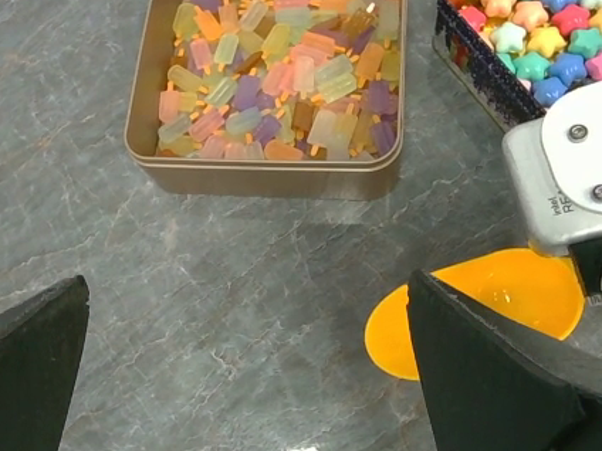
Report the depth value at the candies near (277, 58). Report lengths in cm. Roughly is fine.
43

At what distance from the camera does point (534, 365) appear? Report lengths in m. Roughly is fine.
0.09

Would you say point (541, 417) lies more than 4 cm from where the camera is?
Yes

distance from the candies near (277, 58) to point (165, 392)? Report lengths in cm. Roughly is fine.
26

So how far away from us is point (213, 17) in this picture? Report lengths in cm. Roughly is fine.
45

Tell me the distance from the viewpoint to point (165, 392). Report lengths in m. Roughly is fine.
0.37

